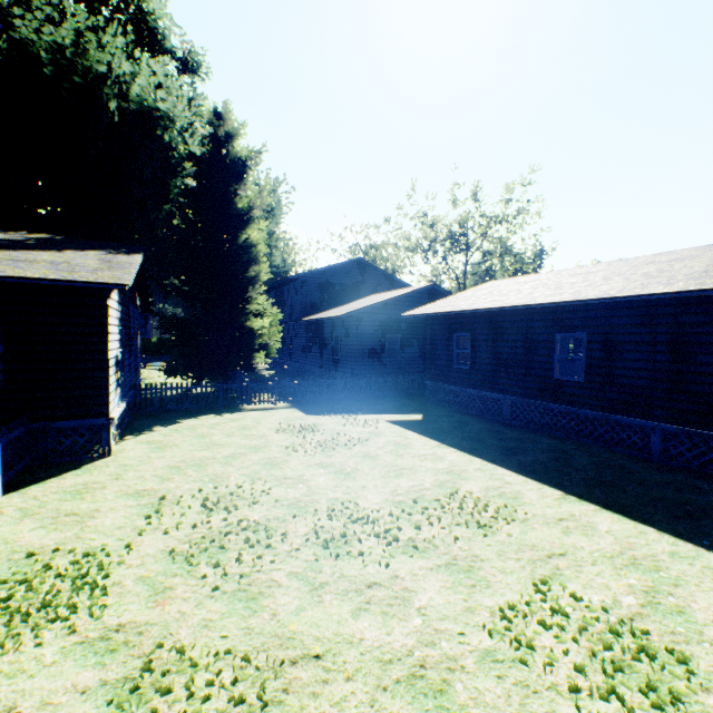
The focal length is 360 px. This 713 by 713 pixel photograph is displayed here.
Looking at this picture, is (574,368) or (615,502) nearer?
(615,502)

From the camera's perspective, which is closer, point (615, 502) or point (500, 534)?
point (500, 534)

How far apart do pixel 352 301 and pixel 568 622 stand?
25990mm

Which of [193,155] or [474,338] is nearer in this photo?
[474,338]

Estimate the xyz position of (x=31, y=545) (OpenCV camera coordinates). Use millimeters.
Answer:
(-5024, 2922, 5516)

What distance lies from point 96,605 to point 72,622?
1.12ft

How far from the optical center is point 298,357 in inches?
1174

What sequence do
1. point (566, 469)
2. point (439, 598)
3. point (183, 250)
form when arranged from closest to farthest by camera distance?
point (439, 598)
point (566, 469)
point (183, 250)

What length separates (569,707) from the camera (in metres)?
3.19

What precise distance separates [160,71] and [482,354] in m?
21.0

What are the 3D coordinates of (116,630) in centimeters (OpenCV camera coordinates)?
(-266, 304, 396)

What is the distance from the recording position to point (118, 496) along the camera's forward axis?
7.23 metres

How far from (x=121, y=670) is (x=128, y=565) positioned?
6.06ft

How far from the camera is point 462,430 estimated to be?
12.9 m

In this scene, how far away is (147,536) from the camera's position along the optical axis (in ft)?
19.1

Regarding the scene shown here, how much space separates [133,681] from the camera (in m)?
3.38

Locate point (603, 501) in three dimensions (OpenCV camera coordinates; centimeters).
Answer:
(506, 298, 732)

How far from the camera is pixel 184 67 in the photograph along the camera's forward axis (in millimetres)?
27484

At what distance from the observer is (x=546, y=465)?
9438 millimetres

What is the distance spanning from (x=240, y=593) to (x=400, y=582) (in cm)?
210

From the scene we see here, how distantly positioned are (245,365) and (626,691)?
18.9 metres

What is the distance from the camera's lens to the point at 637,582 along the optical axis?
488 centimetres

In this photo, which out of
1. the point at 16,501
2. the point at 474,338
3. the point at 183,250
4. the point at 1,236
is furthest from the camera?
the point at 183,250
